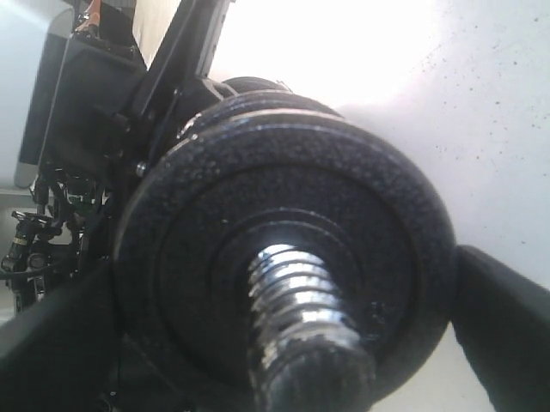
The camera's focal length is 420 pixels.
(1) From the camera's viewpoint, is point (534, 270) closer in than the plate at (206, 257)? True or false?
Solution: false
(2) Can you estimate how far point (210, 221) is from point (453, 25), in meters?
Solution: 0.18 m
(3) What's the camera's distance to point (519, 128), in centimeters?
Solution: 17 cm
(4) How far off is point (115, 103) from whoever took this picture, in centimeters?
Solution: 21 cm
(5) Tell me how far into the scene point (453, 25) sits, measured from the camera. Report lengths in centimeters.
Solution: 21 cm
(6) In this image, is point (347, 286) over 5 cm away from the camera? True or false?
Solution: true
